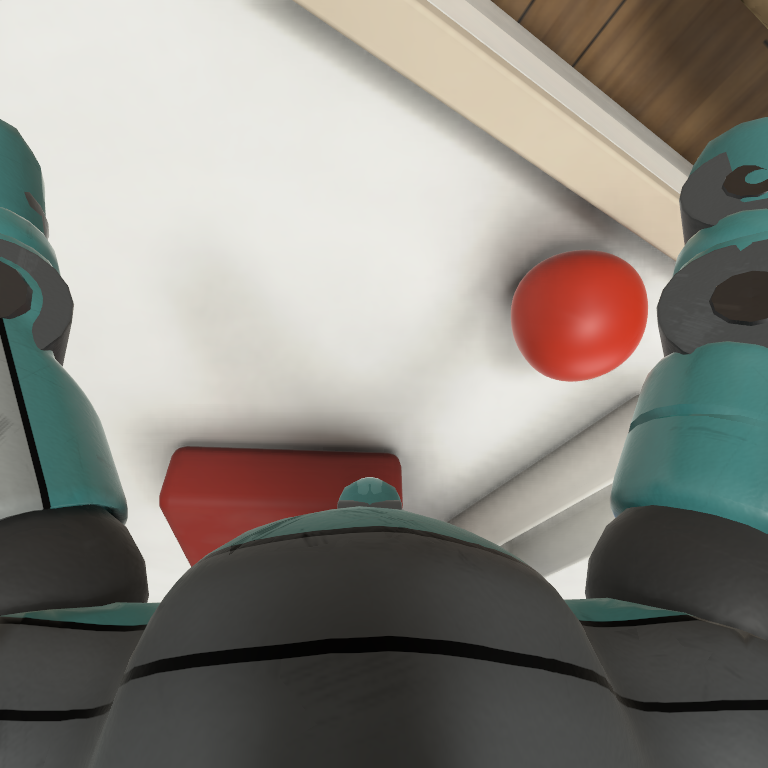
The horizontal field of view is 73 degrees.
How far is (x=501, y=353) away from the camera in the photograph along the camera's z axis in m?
0.296

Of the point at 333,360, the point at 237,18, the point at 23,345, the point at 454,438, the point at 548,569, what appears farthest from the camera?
the point at 548,569

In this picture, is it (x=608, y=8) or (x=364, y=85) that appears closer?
(x=364, y=85)

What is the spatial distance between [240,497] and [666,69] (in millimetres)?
1166

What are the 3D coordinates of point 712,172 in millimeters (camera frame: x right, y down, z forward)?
(55, -36, 87)

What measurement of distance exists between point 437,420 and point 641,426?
27.4cm

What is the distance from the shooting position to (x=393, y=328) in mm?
280

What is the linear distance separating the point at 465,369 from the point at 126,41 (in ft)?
0.712

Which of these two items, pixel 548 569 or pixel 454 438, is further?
pixel 548 569

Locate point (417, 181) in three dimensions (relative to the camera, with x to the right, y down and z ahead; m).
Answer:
(0.014, -0.086, 0.218)

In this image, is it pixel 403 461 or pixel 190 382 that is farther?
pixel 403 461

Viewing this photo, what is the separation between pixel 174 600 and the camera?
0.034 metres

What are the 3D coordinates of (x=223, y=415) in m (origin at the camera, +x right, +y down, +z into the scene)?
(-0.105, 0.021, 0.336)

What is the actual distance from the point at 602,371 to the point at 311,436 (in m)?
0.199

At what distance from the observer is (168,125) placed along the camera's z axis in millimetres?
200

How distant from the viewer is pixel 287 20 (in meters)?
0.175

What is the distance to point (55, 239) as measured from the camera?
23.7 cm

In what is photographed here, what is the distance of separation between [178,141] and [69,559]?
19.5cm

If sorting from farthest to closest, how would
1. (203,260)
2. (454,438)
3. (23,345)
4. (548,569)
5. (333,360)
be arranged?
(548,569) → (454,438) → (333,360) → (203,260) → (23,345)

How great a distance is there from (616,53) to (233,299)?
3.523 ft

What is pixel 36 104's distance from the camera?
194mm

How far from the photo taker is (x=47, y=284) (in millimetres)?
72

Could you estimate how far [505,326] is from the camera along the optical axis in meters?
0.280
